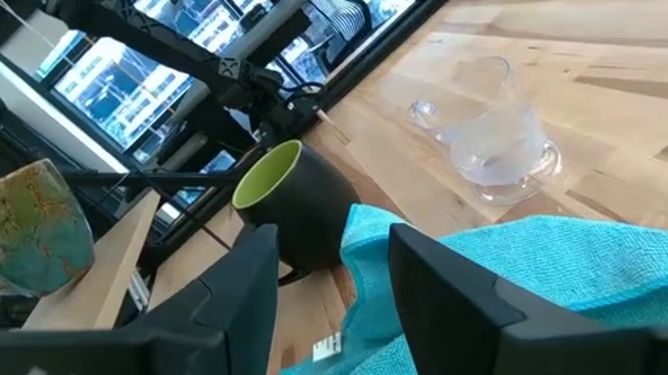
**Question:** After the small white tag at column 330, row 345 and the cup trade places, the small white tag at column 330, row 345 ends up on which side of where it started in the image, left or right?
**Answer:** left

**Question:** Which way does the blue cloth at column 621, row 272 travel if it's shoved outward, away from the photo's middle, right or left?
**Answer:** right

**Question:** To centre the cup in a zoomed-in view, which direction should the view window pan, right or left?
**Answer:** left

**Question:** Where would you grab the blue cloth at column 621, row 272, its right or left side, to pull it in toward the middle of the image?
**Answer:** left

